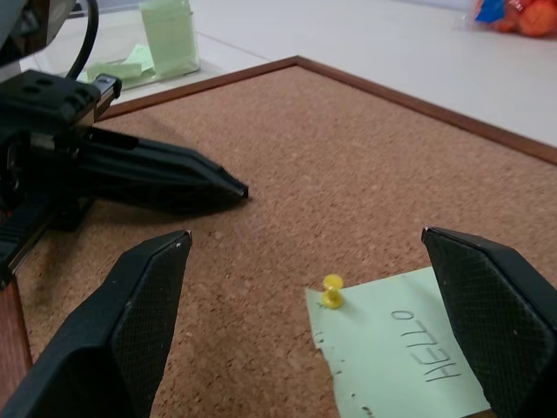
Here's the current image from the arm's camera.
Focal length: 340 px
1. If I'm looking through this camera, how far away is the yellow pushpin? Reply in plain English. Write "not visible" for anything that's not in the picture.
The camera is 121mm from the yellow pushpin.
2. which one closer to camera, the spot at (x=258, y=43) or the spot at (x=207, y=304)? Reply in plain English.
The spot at (x=207, y=304) is closer to the camera.
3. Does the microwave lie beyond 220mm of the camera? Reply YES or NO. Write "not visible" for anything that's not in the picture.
not visible
